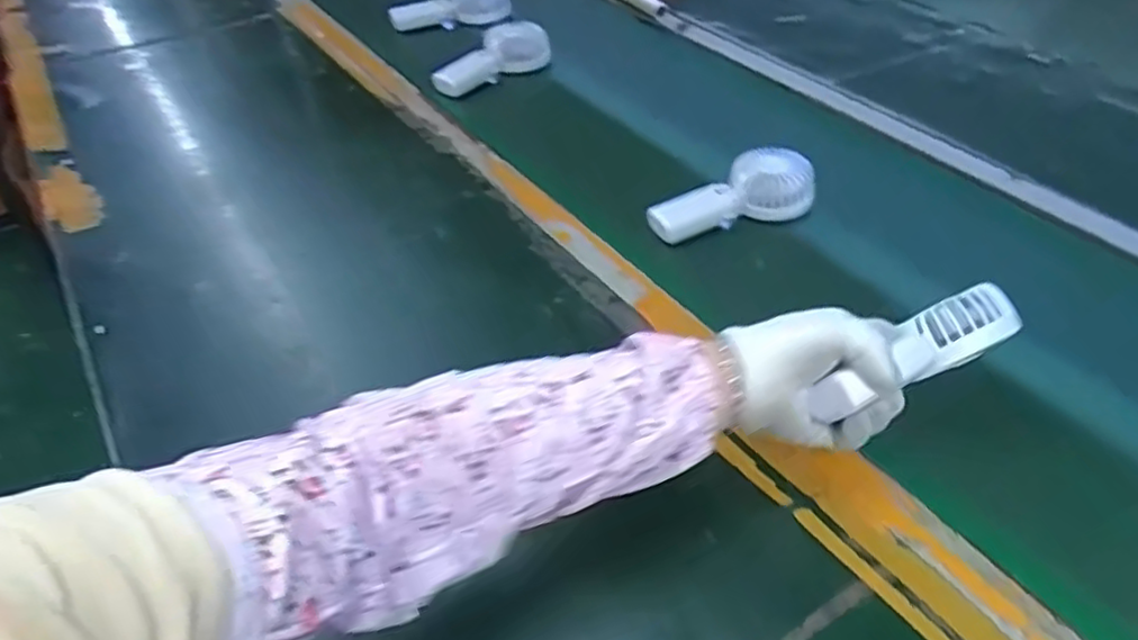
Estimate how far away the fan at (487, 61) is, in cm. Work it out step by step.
Opposite edges: (431, 78), (548, 37)
True size ≈ 17.6 cm
Apparent size = √((548 - 431)² + (78 - 37)²) = 124 px
Focal length ≈ 720 px
Distance from the camera = focal length × true size / apparent size = 720 × 17.6 / 124 = 102.2 cm
